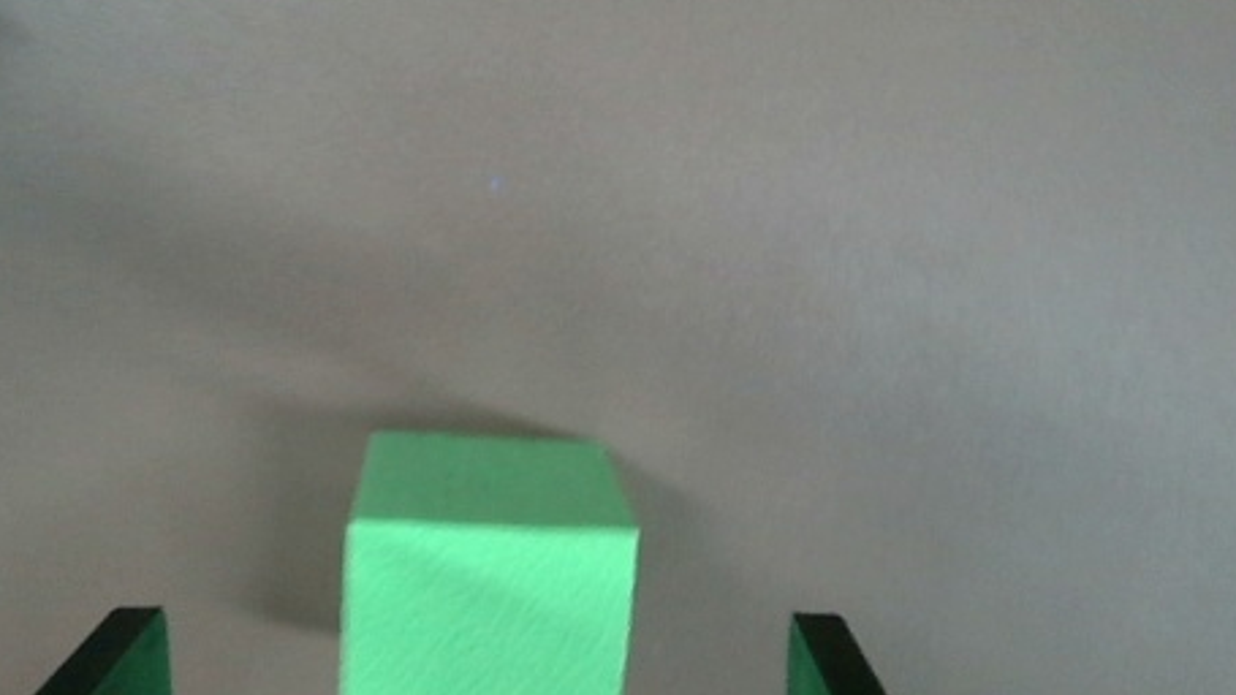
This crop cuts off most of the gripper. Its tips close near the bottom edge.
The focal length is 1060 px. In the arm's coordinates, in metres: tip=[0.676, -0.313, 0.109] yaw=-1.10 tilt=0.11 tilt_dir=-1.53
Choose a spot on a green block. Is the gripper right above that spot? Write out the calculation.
Green block: pixel (487, 609)
Where the gripper would land: (467, 544)
Error right in the picture ≈ 0.004 m
Error up in the picture ≈ -0.014 m
Picture right, in the arm's axes = (cos(yaw), sin(yaw)) = (cos(-1.10), sin(-1.10)) = (0.454, -0.891)
Picture up, in the arm's axes = (-sin(yaw), cos(yaw)) = (0.891, 0.454)
Move = error right · picture right + error up · picture up = 0.004 · (0.454, -0.891) + (-0.014) · (0.891, 0.454) = (-0.011, -0.010) m
Goal = tip + move = (0.676, -0.313) + (-0.011, -0.010) = (0.665, -0.323) m
Length of the move = √((-0.011)² + (-0.010)²) = 0.015 m
Lined up (within 0.02 m)? 0.015 < 0.02, so yes
